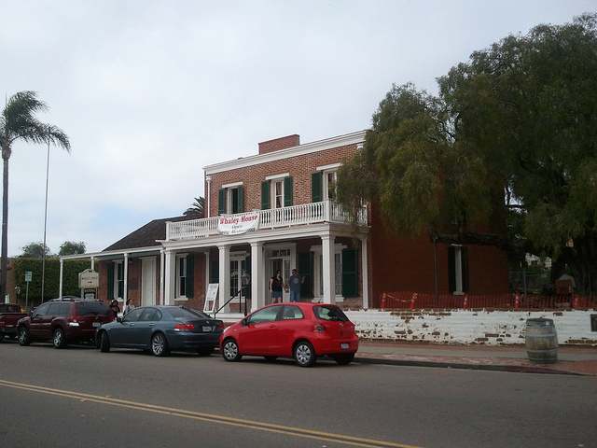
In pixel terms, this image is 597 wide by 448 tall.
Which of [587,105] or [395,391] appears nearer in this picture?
[395,391]

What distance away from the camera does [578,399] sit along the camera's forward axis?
1012 centimetres

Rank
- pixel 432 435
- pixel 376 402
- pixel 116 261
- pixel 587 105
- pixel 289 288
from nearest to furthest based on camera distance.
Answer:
pixel 432 435 → pixel 376 402 → pixel 587 105 → pixel 289 288 → pixel 116 261

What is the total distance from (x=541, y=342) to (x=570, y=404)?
210 inches

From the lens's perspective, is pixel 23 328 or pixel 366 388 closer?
pixel 366 388

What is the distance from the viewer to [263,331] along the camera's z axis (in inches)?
631

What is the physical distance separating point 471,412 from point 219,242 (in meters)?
19.8

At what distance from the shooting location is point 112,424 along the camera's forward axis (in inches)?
331

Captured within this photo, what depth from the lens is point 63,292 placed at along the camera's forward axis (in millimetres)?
49469

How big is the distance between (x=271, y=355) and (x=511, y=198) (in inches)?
479

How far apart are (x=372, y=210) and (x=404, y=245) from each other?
2.42 meters

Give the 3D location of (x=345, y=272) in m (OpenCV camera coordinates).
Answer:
(1.88, 1.92, 26.48)

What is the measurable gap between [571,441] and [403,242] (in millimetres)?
20208

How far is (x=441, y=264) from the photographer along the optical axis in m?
29.2

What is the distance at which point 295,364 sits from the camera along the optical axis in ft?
53.0

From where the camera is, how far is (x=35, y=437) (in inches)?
307

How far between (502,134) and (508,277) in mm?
13165

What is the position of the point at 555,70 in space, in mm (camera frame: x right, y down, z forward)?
(8016, -4787, 20688)

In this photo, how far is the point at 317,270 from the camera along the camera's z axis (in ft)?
90.8

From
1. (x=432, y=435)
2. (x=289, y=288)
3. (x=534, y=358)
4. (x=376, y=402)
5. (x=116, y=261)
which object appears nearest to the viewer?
(x=432, y=435)

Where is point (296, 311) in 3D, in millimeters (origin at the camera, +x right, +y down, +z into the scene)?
(-55, 2067, 15719)

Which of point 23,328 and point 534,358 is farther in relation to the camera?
point 23,328

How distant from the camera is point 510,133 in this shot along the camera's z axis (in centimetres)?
2134
